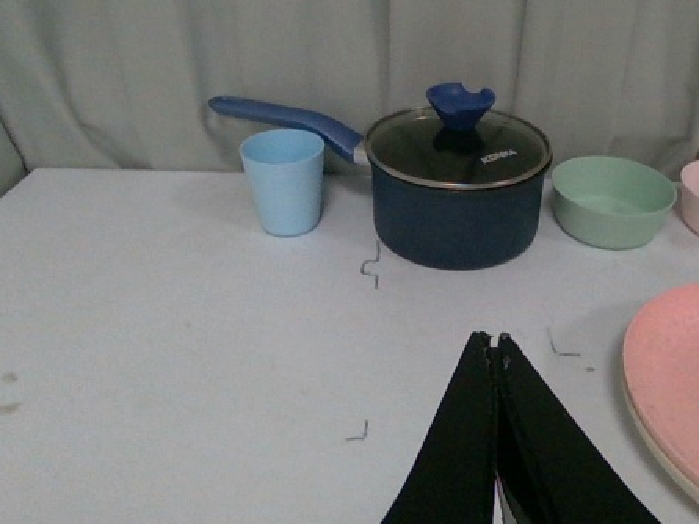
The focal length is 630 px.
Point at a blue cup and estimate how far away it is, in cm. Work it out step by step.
Position in the image: (284, 157)
Endpoints: (282, 129), (282, 236)
Span in pixels = 236 - 129 = 107 px
True span ≈ 10.2 cm
Depth = focal length · true span / span in pixels = 630 · 10.2 / 107 = 60.1 cm
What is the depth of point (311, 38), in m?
0.595
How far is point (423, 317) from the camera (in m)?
0.504
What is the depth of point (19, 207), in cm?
64.4
